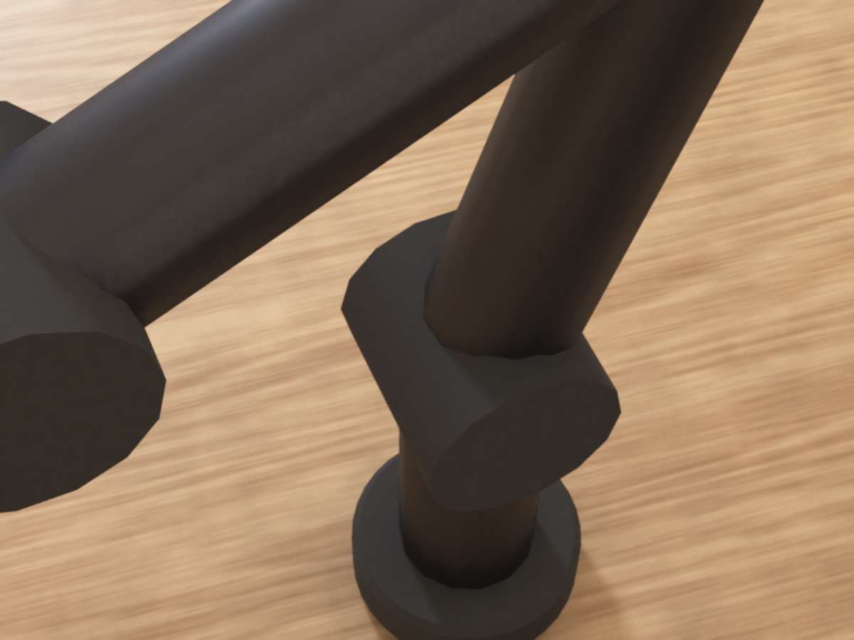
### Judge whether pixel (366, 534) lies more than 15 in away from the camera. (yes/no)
Yes

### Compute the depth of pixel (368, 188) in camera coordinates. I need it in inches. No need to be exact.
42

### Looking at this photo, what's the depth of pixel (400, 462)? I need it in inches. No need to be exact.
33

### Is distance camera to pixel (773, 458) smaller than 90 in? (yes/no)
Yes

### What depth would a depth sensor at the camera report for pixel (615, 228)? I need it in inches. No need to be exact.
26

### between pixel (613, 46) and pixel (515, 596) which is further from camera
pixel (515, 596)

